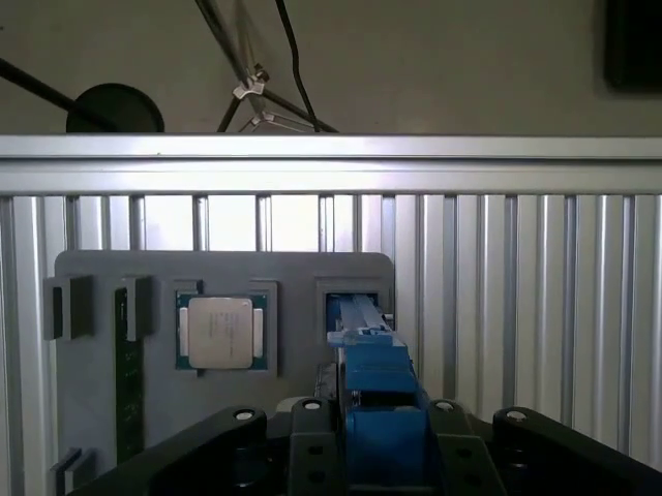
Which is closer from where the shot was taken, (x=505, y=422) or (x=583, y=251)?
(x=505, y=422)

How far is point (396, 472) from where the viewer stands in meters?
0.105

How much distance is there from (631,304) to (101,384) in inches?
13.70

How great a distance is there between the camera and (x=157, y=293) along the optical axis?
0.810 ft

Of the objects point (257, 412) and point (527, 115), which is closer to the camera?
point (257, 412)

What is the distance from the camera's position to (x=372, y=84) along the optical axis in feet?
3.546

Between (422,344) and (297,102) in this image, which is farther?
(297,102)

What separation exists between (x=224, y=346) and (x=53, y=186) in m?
0.148

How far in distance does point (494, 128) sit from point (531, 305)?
0.962 m

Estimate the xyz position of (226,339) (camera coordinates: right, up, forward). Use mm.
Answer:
(-61, -51, 241)

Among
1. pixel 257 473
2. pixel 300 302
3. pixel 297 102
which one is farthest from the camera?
pixel 297 102

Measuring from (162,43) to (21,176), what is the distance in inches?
37.89

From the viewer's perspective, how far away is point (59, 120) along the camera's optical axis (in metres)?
1.022

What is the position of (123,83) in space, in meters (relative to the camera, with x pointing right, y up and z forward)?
(-0.529, 0.437, 1.038)

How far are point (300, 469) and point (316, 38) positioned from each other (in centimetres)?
116.4

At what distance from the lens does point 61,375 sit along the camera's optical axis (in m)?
0.246

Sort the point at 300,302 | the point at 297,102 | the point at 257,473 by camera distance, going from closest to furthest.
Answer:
1. the point at 257,473
2. the point at 300,302
3. the point at 297,102

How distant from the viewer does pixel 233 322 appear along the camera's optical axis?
241 mm

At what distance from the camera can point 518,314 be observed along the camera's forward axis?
0.271m

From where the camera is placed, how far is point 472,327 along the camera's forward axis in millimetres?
269

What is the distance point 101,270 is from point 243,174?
0.104 meters

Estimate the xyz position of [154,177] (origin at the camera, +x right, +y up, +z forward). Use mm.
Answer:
(-111, 48, 256)

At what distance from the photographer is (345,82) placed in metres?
1.076
